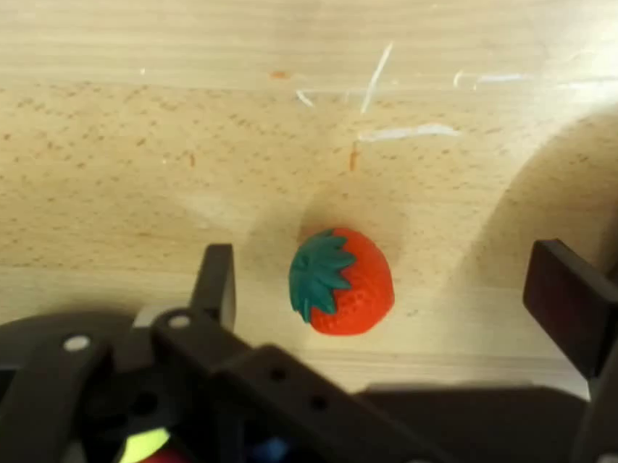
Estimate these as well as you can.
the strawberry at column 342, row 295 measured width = 41 millimeters
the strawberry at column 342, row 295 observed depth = 203 millimeters
